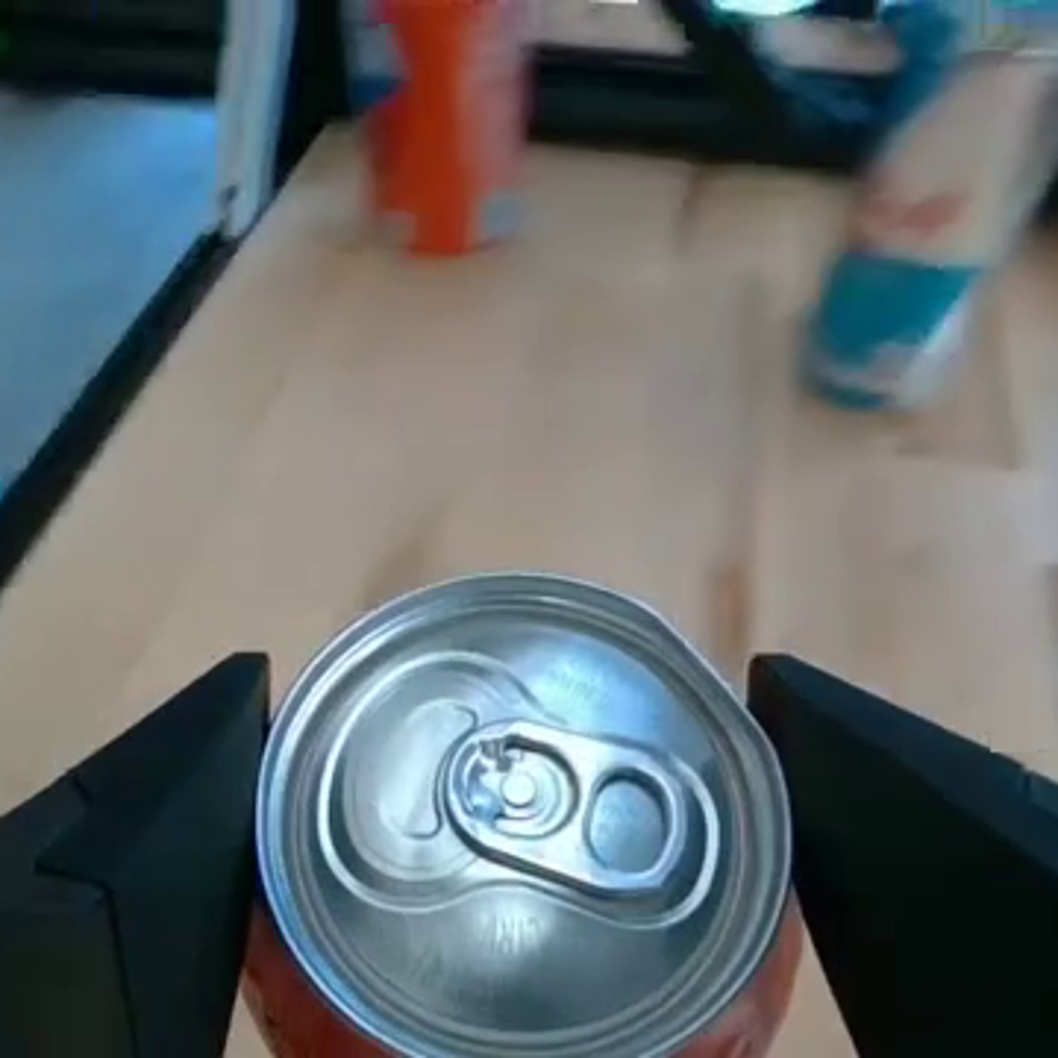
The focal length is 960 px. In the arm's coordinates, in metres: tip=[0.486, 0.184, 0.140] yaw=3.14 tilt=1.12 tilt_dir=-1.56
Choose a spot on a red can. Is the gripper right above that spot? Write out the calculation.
Red can: at (527, 818)
Where the gripper would land: (536, 693)
Offset right in the picture ≈ -0.003 m
Offset up in the picture ≈ -0.020 m
Picture right, in the arm's axes = (cos(yaw), sin(yaw)) = (cos(3.14), sin(3.14)) = (-1.000, 0.002)
Picture up, in the arm's axes = (-sin(yaw), cos(yaw)) = (-0.002, -1.000)
Move = offset right * picture right + offset up * picture up = -0.003 * (-1.000, 0.002) + (-0.020) * (-0.002, -1.000) = (0.003, 0.020) m
Target = tip + move = (0.486, 0.184) + (0.003, 0.020) = (0.489, 0.204) m
Length of the move = sqrt(0.003^2 + 0.020^2) = 0.02022 m
Lined up (within 0.02 m)? 0.02022 >= 0.02, so no
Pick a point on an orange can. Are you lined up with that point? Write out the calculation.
Orange can: at (436, 48)
Where the gripper would land: (536, 693)
Offset right in the picture ≈ -0.014 m
Offset up in the picture ≈ 0.292 m
Picture right, in the arm's axes = (cos(yaw), sin(yaw)) = (cos(3.14), sin(3.14)) = (-1.000, 0.002)
Picture up, in the arm's axes = (-sin(yaw), cos(yaw)) = (-0.002, -1.000)
Move = offset right * picture right + offset up * picture up = -0.014 * (-1.000, 0.002) + 0.292 * (-0.002, -1.000) = (0.013, -0.292) m
Target = tip + move = (0.486, 0.184) + (0.013, -0.292) = (0.499, -0.108) m
Length of the move = sqrt(0.013^2 + (-0.292)^2) = 0.292 m
Lined up (within 0.02 m)? 0.292 >= 0.02, so no
